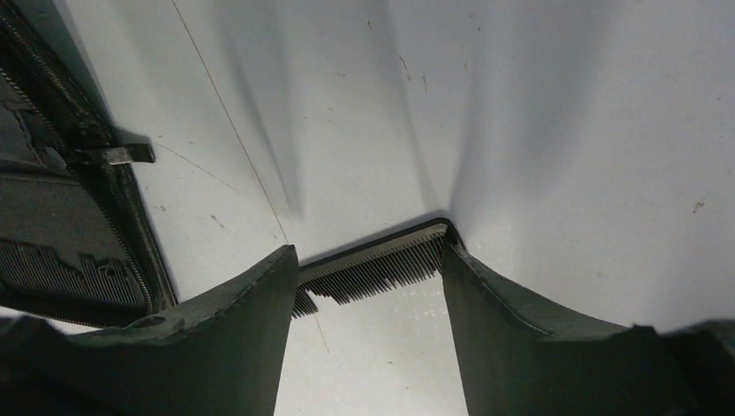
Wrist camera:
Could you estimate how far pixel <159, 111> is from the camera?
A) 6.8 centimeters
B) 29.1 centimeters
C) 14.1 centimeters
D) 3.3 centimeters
C

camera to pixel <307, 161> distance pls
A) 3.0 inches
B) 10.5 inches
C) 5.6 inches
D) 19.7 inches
C

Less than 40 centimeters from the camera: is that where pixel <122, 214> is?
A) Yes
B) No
A

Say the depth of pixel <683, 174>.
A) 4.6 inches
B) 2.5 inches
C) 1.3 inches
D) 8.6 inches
A

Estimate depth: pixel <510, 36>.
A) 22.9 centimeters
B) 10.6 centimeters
B

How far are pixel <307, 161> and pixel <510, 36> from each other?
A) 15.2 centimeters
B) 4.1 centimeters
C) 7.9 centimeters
C

